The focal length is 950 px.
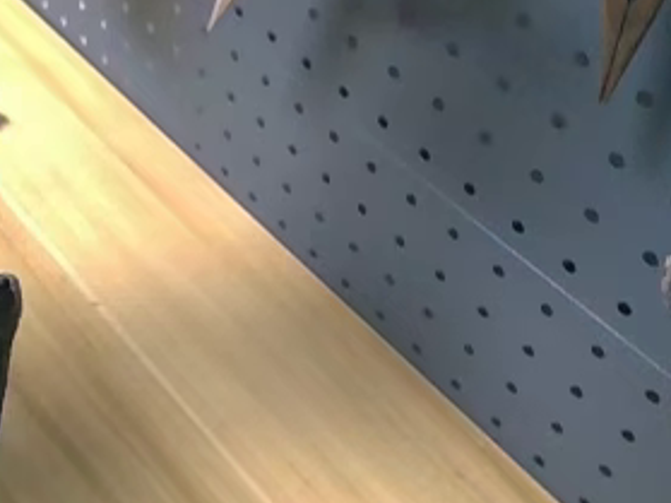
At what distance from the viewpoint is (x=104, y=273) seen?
472mm

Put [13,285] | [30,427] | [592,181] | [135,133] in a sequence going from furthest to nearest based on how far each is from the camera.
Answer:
[135,133], [30,427], [592,181], [13,285]

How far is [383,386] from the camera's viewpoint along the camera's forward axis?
44.8 centimetres

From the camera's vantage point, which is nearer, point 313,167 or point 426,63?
point 426,63

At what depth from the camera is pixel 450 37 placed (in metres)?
0.348

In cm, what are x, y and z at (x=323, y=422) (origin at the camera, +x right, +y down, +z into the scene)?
(-0.6, 7.7, 42.9)

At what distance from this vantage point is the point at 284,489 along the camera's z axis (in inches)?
15.87

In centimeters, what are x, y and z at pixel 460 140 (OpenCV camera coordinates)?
(4.8, -4.3, 37.0)

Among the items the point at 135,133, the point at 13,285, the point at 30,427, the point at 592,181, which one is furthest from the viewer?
the point at 135,133

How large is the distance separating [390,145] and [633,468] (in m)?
0.160

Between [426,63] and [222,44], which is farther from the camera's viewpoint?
[222,44]

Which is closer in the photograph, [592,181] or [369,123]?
[592,181]

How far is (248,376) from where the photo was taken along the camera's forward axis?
0.442m

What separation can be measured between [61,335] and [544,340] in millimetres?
220

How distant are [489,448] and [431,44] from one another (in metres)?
0.185

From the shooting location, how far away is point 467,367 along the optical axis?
1.399ft

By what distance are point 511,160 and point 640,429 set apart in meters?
0.113

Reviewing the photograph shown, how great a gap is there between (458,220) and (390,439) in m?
0.106

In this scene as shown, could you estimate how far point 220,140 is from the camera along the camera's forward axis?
51.3cm

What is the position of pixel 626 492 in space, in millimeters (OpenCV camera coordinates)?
(114, 95, 385)

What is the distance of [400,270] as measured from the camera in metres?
0.437

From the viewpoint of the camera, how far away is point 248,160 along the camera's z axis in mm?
497
